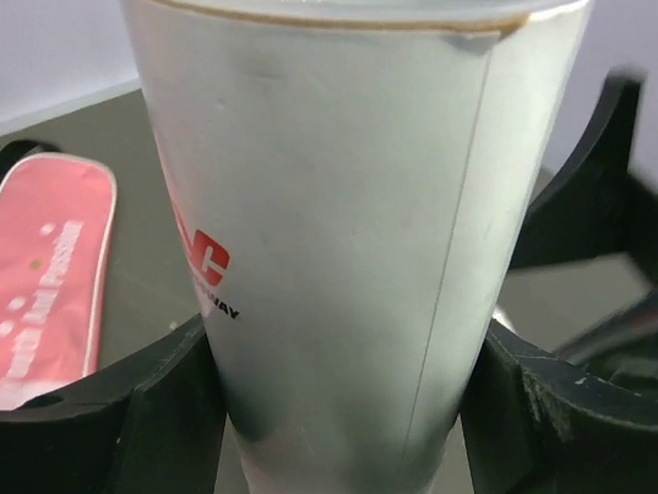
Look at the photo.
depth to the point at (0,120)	555 mm.
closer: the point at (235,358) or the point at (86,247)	The point at (235,358).
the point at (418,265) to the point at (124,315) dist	427 mm.
